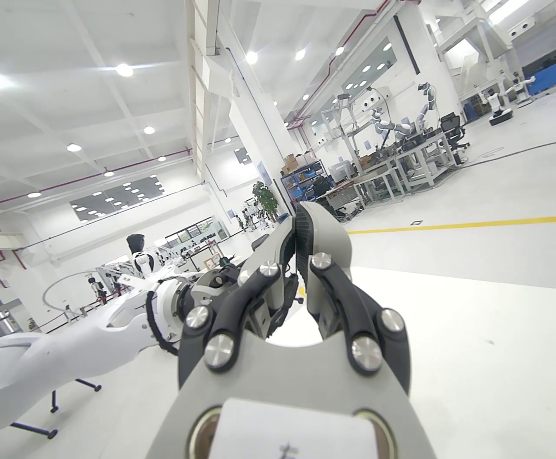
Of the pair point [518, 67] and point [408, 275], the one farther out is point [518, 67].
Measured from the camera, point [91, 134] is 4.98 m away.
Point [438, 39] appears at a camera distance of 5.02 m.
